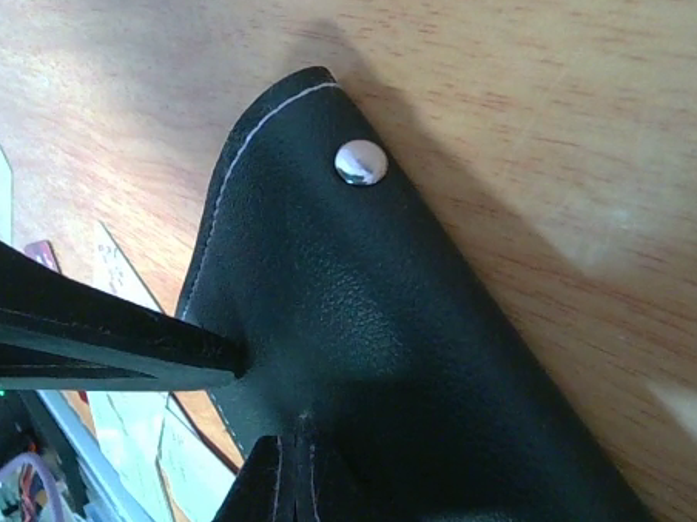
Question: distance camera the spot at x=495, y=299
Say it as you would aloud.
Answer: eight centimetres

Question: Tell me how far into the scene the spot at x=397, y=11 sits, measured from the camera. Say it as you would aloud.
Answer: eight centimetres

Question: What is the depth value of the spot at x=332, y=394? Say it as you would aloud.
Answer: nine centimetres

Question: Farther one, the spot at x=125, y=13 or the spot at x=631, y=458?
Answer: the spot at x=125, y=13

